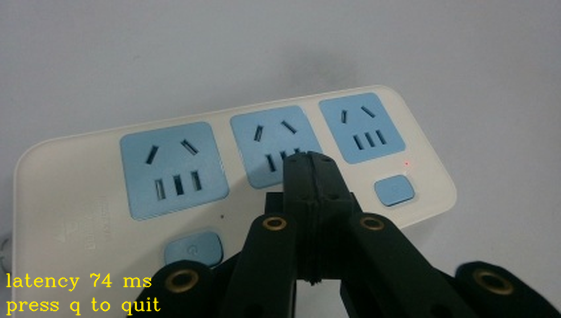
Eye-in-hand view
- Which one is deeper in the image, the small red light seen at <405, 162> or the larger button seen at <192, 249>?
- The small red light.
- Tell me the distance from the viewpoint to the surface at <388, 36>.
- 0.220 metres.
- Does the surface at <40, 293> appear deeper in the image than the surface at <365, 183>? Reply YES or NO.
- NO.
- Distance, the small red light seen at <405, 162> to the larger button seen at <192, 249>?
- 0.097 metres.
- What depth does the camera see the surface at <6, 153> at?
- 0.126 metres.
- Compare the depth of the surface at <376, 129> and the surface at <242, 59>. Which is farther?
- The surface at <242, 59>.
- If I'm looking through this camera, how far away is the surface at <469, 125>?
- 0.195 metres.
